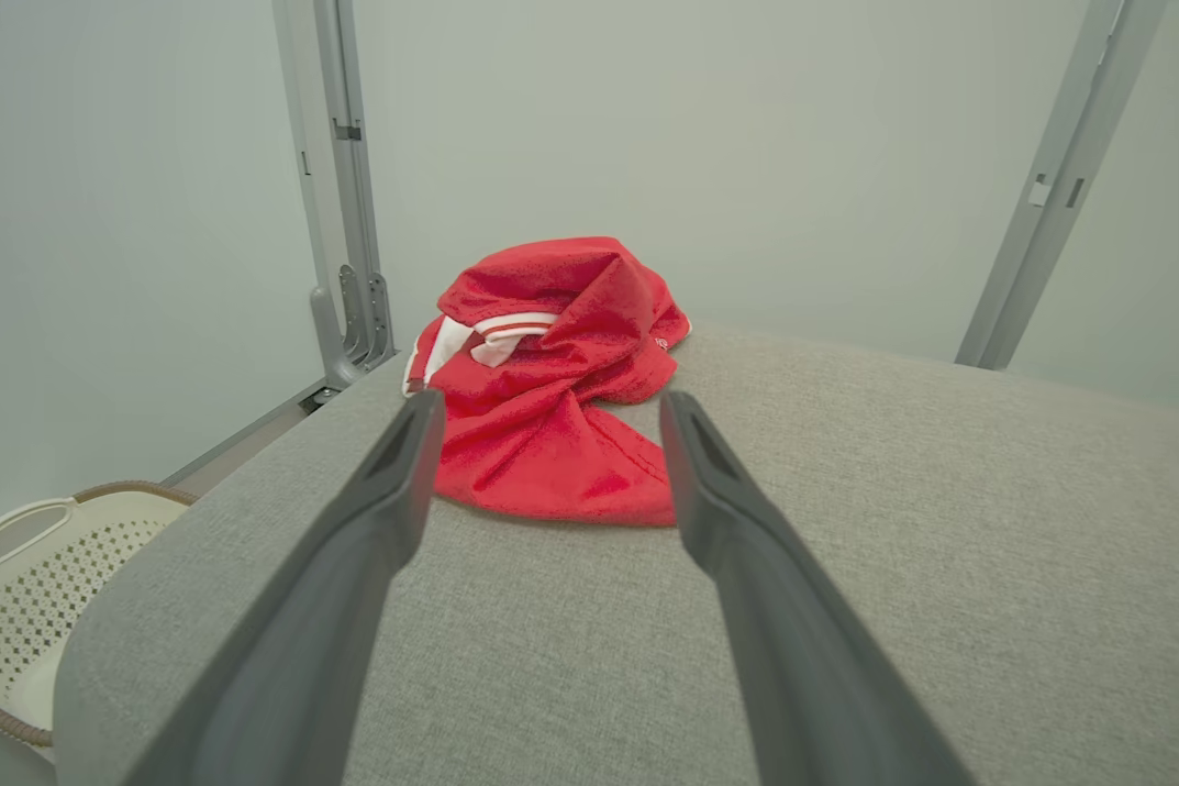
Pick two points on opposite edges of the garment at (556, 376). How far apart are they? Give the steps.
Physical size ≈ 19.0 cm
Opposite edges: (408, 365), (663, 385)
Apparent size = √((663 − 408)² + (385 − 365)²) = 256 px
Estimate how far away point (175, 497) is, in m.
0.60
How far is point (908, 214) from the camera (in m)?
0.68
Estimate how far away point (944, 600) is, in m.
0.24
